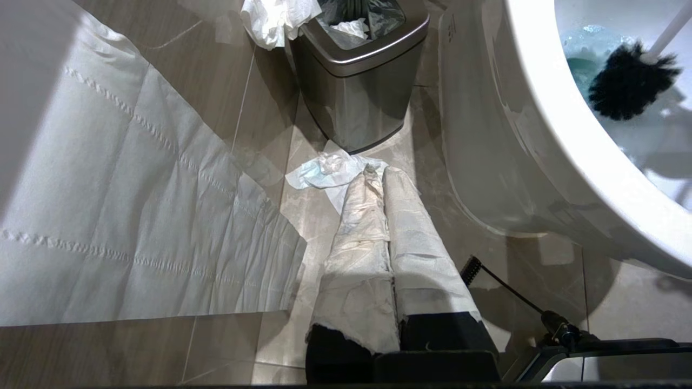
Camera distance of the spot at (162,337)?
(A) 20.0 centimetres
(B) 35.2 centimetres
B
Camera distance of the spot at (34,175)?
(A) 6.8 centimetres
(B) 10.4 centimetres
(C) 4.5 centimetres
B
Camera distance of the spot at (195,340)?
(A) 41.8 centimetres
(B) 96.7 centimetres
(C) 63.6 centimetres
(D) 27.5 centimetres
A
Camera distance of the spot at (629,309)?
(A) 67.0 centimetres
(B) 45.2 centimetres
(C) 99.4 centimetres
A
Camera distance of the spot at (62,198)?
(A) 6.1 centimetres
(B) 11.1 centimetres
B
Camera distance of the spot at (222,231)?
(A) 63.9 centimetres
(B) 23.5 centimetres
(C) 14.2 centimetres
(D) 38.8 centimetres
B
